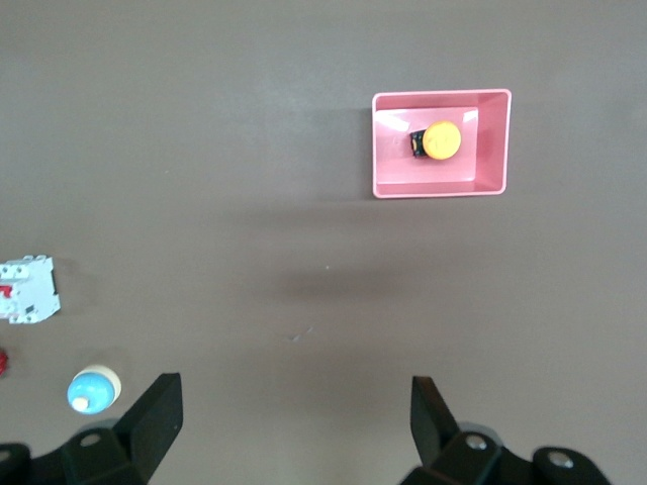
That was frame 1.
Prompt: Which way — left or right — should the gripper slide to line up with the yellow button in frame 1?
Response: right

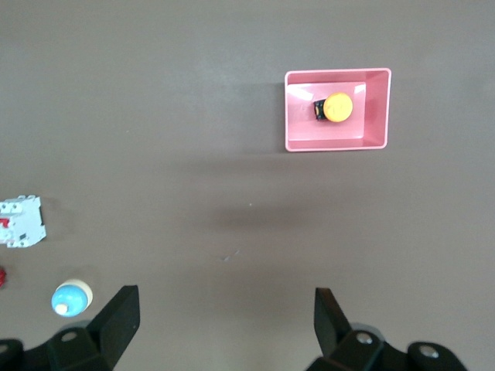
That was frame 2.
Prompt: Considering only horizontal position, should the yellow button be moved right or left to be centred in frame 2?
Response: left

